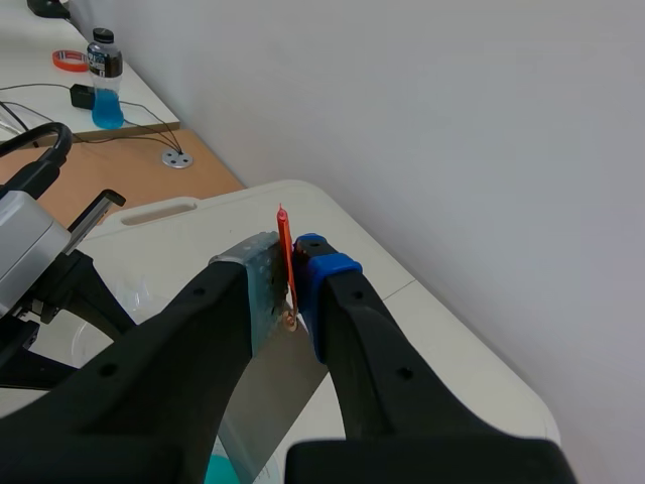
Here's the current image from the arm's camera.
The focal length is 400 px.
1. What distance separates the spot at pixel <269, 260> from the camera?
0.117 metres
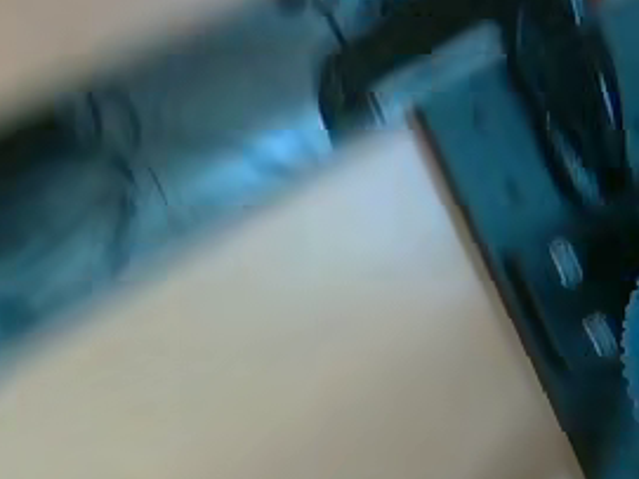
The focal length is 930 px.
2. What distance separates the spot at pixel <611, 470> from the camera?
0.371 metres
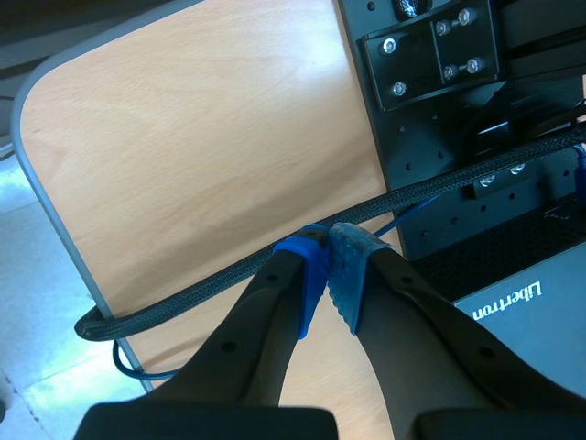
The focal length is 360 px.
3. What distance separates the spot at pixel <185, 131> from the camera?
0.251 metres
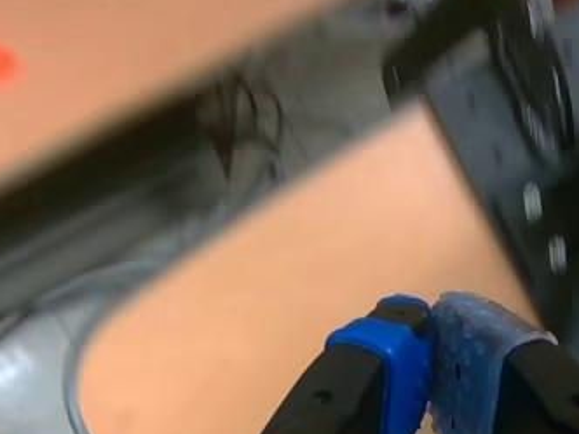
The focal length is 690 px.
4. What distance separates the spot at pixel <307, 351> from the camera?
0.357 metres
